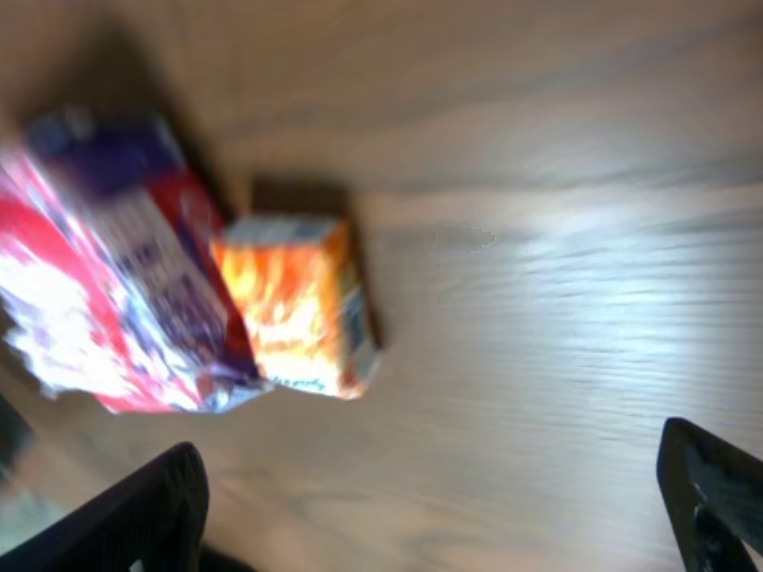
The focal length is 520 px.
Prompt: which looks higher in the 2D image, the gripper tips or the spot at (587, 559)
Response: the gripper tips

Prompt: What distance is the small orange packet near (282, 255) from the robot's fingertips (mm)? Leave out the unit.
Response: 114

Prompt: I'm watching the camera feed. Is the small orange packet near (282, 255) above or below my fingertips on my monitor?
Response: above

